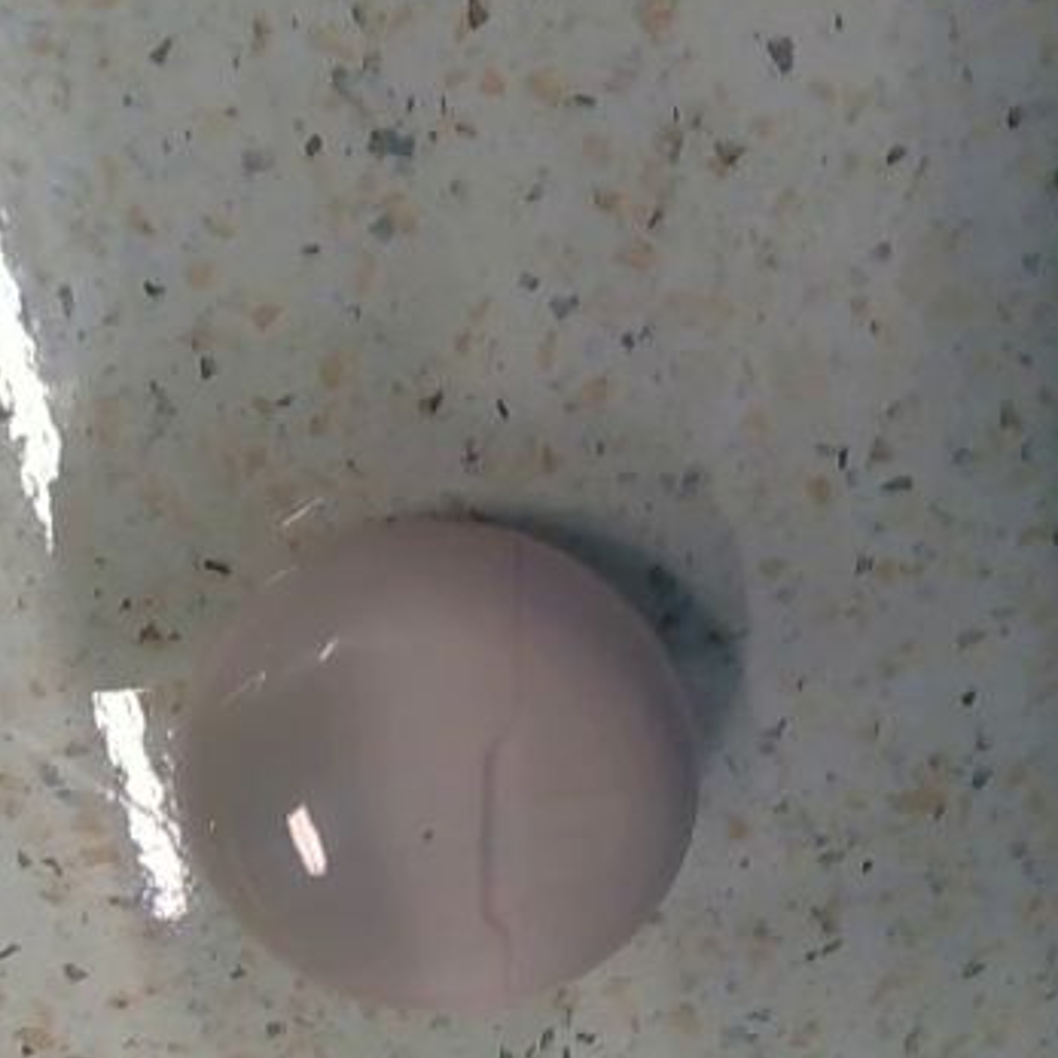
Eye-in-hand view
<question>Is the pink case's width bigger than 0.1 m? Return JSON.</question>
<answer>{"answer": false}</answer>
<question>From the camera, how far is the table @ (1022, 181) in meters? Return JSON.</question>
<answer>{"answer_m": 0.108}</answer>
